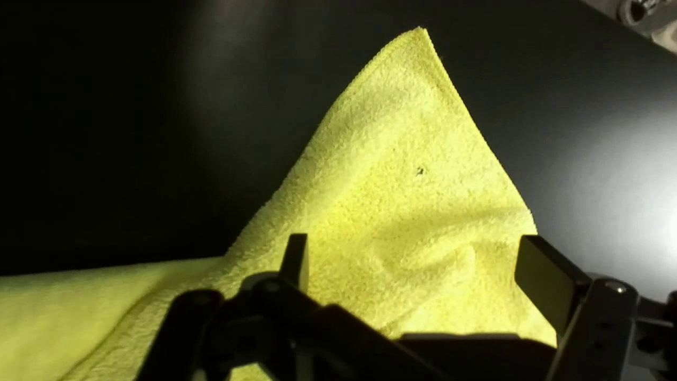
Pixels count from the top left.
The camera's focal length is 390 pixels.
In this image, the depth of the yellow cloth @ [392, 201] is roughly 9.4 inches.
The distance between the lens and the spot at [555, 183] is 11.8 inches.
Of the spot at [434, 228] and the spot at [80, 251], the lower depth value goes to the spot at [80, 251].
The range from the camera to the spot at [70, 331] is 6.8 inches.
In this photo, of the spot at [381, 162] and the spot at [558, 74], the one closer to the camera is the spot at [381, 162].
